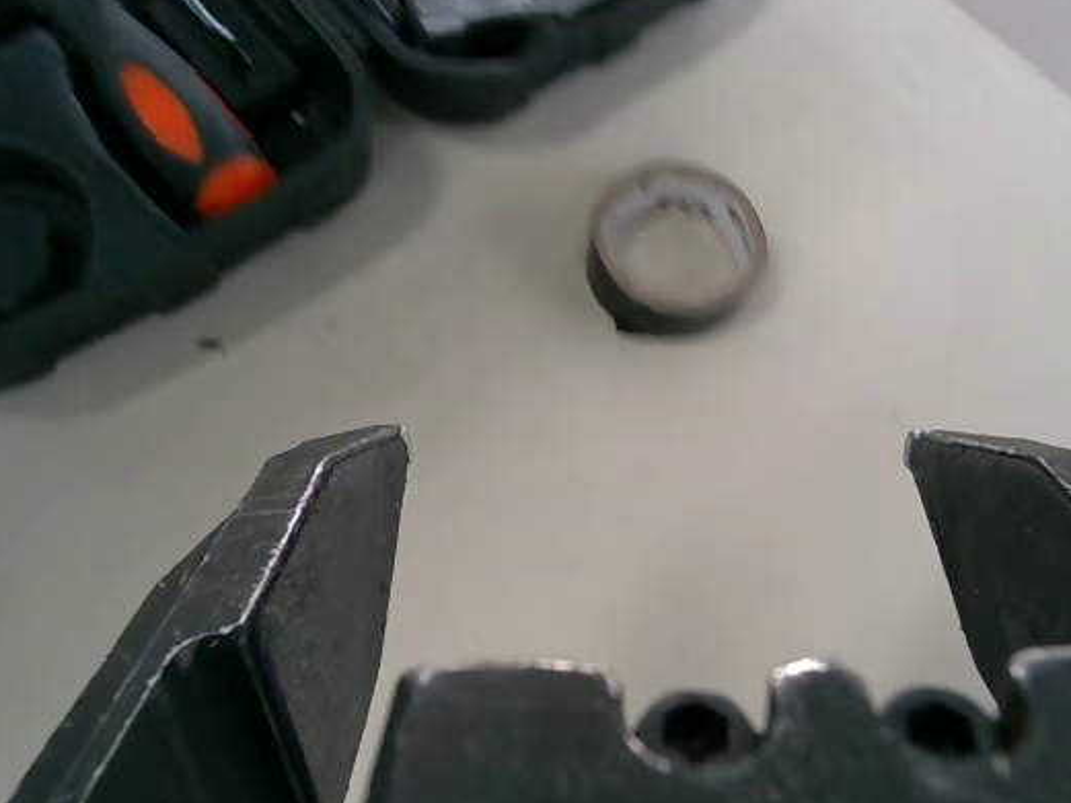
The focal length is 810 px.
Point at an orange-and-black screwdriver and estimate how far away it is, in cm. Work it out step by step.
Position in the image: (208, 161)
Opposite edges: (105, 101), (171, 50)
Size in the image = sqrt((171 - 105)^2 + (101 - 50)^2) = 83 px
Actual size: about 2.2 cm
Depth = focal length * actual size / size in the image = 810 * 2.2 / 83 = 21.5 cm
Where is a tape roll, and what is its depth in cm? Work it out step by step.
Position in the image: (679, 239)
Opposite edges: (591, 249), (767, 249)
Size in the image = 767 - 591 = 176 px
Actual size: about 4.5 cm
Depth = focal length * actual size / size in the image = 810 * 4.5 / 176 = 20.7 cm
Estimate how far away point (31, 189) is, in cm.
19.7
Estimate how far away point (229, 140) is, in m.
0.206
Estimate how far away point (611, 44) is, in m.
0.236
